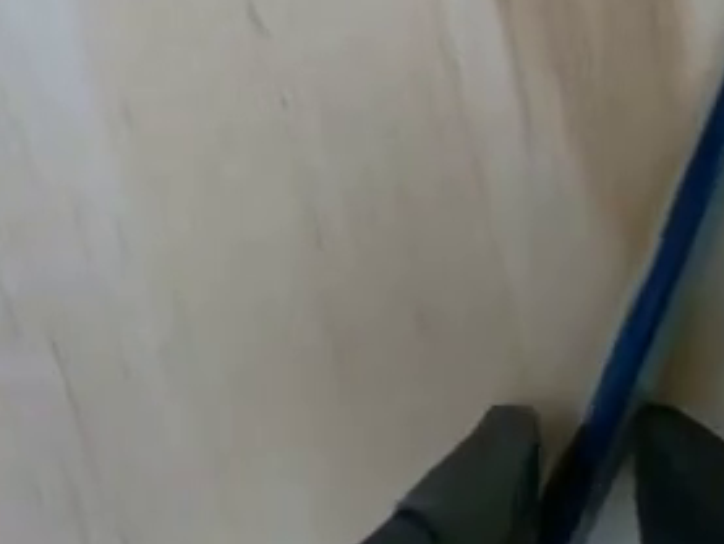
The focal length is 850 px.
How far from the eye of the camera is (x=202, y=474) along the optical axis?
112 mm

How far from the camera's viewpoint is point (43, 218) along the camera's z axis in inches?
4.42

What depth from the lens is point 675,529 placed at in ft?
0.26

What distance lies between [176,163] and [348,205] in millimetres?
21

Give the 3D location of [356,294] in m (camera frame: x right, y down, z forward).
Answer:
(0.000, 0.003, 0.108)

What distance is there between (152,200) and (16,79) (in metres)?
0.02

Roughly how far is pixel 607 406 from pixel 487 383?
1.5 centimetres

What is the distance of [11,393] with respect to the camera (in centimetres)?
11.5

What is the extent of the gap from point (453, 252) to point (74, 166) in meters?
0.05

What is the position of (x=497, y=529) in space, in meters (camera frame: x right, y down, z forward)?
(0.011, 0.021, 0.069)

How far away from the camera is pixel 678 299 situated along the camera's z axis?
101 mm

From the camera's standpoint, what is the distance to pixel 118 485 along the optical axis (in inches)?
4.47

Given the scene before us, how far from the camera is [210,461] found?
112 mm

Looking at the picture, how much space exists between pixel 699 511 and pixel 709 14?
0.06 meters

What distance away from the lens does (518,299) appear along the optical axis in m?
0.10

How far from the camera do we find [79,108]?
11.1 cm

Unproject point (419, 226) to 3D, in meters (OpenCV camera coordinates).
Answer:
(0.007, -0.006, 0.106)
